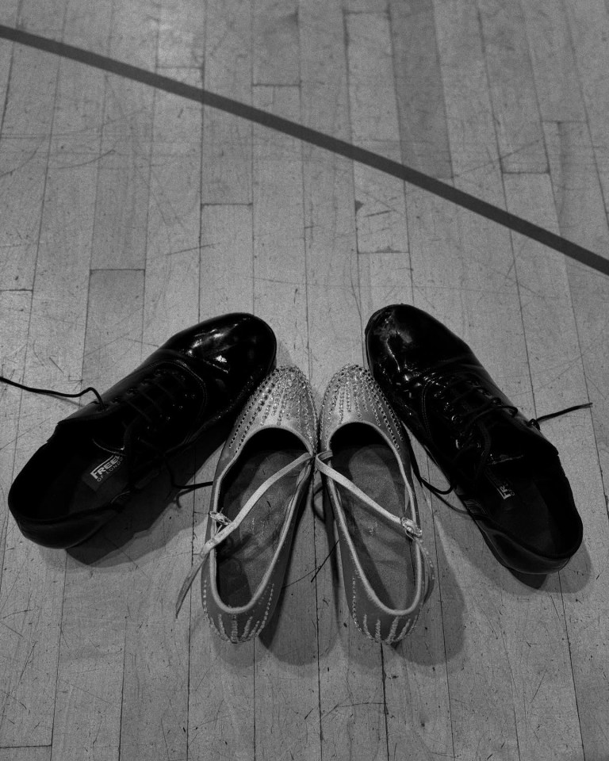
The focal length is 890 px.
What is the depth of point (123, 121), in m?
0.962
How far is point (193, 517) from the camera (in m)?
0.823
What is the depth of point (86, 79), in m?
0.977
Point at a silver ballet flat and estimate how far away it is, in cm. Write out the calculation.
Position in the image: (373, 507)
Edges: (346, 367), (396, 640)
Size in pixels = √((396 - 346)² + (640 - 367)²) = 278 px
Real size ≈ 24.6 cm
Distance from the camera = focal length · real size / size in pixels = 890 · 24.6 / 278 = 78.8 cm
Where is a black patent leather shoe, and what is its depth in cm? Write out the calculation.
Position in the image: (475, 440)
Edges: (382, 309), (565, 561)
Size in pixels = √((565 - 382)² + (561 - 309)²) = 311 px
Real size ≈ 28.4 cm
Distance from the camera = focal length · real size / size in pixels = 890 · 28.4 / 311 = 81.3 cm
